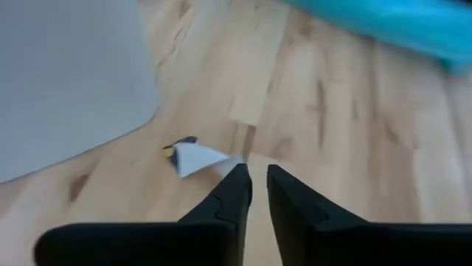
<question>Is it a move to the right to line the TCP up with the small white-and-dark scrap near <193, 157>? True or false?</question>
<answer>False.</answer>
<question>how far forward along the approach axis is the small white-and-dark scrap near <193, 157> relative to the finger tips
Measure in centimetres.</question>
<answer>10.8 centimetres.</answer>
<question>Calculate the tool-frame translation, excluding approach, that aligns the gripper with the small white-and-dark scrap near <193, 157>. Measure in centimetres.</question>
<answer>5.2 centimetres left / 4.0 centimetres down.</answer>
